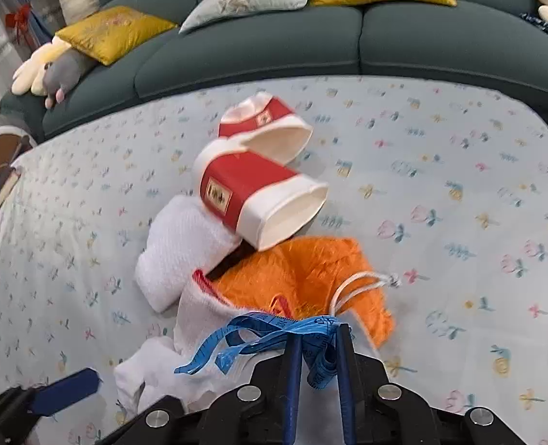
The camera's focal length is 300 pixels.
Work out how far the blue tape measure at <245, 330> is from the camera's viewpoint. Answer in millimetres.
Approximately 142 mm
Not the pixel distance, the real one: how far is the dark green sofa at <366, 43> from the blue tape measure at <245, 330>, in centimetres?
Approximately 73.1 cm
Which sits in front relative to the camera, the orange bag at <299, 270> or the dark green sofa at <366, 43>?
The orange bag
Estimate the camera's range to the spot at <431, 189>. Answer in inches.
Approximately 8.7 in
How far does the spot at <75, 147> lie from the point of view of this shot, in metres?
Approximately 0.472 m
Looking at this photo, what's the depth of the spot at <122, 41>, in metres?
Approximately 0.952 m
